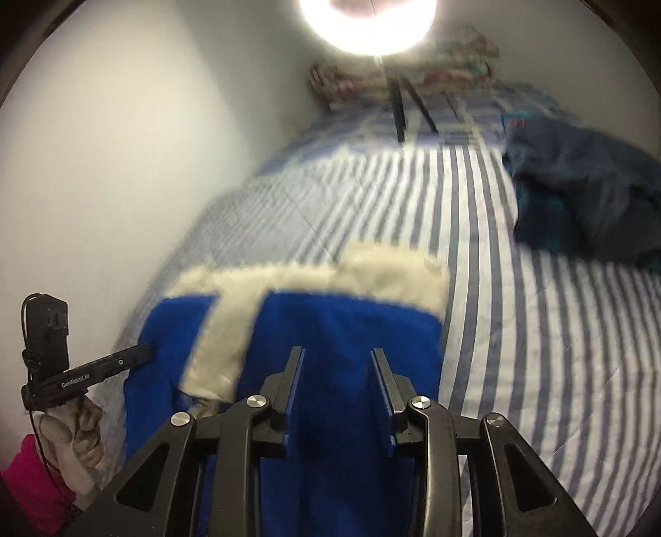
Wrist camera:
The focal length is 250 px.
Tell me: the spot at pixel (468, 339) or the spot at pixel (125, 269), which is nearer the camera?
The spot at pixel (468, 339)

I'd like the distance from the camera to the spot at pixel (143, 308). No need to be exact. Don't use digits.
Forty-two centimetres

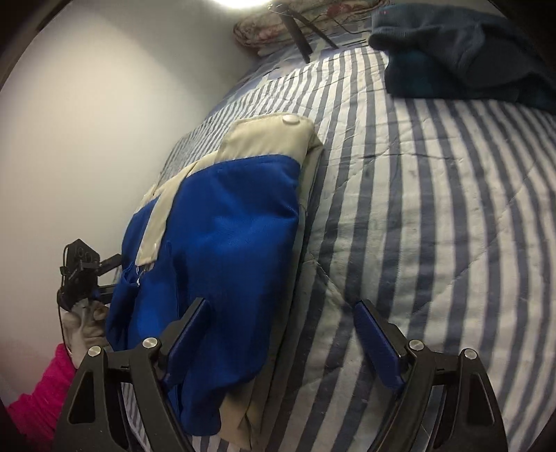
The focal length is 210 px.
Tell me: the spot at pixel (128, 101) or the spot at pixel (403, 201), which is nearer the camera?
The spot at pixel (403, 201)

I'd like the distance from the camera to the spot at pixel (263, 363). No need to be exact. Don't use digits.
Ten centimetres

